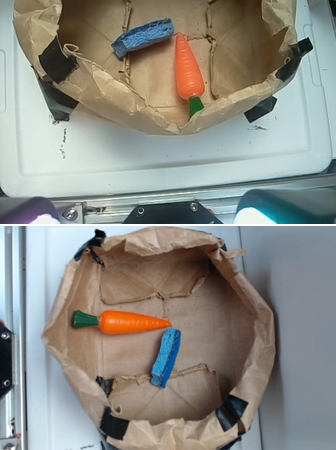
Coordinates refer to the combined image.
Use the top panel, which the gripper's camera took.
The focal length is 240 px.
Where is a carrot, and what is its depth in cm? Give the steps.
Pixel: (188, 70)
Opposite edges: (176, 78), (199, 70)
Size in the image = √((199 - 176)² + (78 - 70)²) = 24 px
Actual size ≈ 2.6 cm
Distance = focal length · actual size / size in the image = 240 · 2.6 / 24 = 26.0 cm
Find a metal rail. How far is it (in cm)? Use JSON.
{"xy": [223, 201], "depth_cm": 28.3}
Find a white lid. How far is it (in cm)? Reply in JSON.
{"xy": [136, 161], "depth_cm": 29.0}
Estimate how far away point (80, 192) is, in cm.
28.9
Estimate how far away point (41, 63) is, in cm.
18.5
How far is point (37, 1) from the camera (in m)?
0.20
